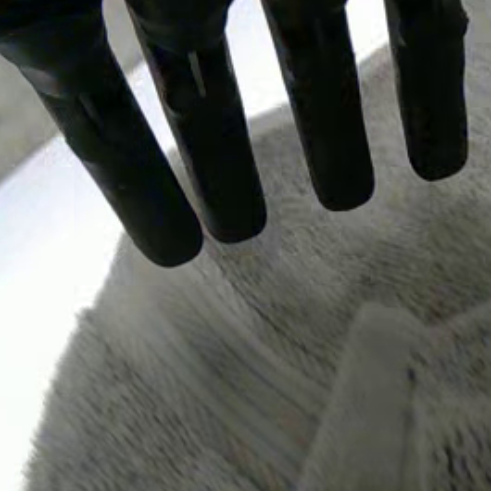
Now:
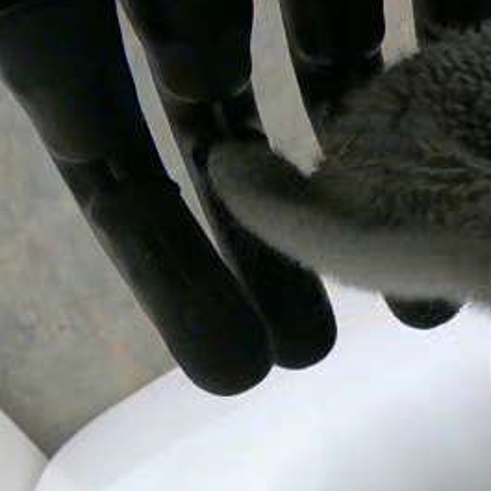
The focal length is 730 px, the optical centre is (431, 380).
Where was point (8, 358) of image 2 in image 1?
out of view
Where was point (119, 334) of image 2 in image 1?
out of view
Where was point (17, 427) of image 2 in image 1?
out of view
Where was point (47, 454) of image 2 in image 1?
out of view
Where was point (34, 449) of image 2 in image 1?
out of view
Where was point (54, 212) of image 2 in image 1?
out of view
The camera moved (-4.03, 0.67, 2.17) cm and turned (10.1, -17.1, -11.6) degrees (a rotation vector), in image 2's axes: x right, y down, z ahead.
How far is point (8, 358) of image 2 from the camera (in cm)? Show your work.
Same point in image 1: out of view, so can't triangulate
Depth ≈ 51.2 cm
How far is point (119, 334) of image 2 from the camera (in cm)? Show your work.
Same point in image 1: out of view, so can't triangulate
Depth ≈ 52.5 cm
